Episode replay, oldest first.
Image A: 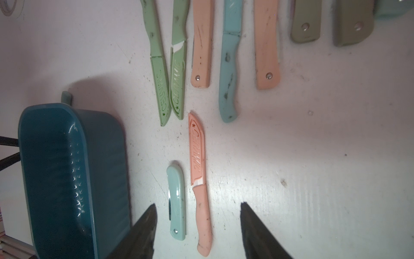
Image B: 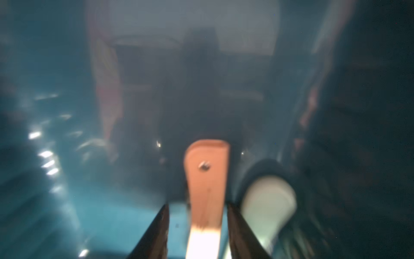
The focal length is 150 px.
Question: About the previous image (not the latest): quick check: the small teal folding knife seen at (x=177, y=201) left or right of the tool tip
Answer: left

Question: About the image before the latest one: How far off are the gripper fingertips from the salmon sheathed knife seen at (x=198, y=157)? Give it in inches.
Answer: 4

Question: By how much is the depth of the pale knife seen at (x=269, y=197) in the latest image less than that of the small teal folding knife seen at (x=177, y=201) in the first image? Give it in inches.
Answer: 5

